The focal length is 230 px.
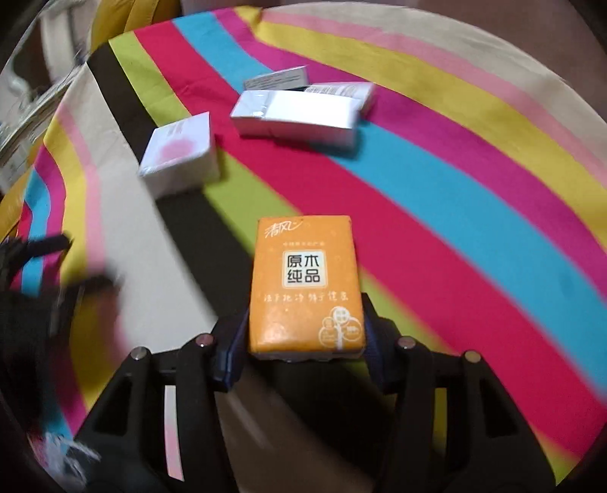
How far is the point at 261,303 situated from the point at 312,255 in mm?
31

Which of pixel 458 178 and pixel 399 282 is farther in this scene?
pixel 458 178

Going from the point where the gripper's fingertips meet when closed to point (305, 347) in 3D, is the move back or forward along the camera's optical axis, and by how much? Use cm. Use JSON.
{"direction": "back", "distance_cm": 4.1}

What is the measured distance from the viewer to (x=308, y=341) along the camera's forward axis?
88 millimetres

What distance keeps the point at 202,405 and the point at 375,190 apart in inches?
6.22

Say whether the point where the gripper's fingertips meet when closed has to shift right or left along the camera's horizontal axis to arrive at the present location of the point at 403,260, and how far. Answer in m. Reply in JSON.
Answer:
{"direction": "right", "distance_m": 0.055}

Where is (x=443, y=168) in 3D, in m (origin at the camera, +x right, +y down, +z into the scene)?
(0.102, -0.053, 0.149)

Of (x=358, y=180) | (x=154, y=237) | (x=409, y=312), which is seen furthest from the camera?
(x=358, y=180)

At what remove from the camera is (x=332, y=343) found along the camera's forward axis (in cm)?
8.8

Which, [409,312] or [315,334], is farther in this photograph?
[409,312]

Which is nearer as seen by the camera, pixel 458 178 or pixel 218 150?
pixel 458 178

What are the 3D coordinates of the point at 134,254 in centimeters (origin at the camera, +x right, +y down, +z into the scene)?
(-11.6, 1.1, 12.6)

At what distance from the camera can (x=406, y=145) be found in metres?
0.166

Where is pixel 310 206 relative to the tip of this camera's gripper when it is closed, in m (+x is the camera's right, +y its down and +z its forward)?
(0.002, -0.057, 0.022)

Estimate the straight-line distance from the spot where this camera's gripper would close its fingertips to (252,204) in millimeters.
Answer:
74

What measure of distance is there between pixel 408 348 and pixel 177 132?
0.214 m

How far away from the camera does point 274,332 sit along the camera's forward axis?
90 mm

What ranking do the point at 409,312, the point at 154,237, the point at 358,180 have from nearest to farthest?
the point at 409,312, the point at 154,237, the point at 358,180

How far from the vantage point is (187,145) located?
152 millimetres

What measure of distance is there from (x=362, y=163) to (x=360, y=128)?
0.040 metres

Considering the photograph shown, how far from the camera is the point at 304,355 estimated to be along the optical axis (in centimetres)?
9.0

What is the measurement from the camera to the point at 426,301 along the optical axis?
0.112 metres

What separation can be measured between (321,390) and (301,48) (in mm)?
316

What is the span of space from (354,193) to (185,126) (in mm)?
151

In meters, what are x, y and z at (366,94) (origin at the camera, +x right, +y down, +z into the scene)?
(0.054, -0.129, 0.176)

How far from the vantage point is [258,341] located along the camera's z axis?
8.9 cm

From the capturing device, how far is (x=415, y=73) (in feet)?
0.465
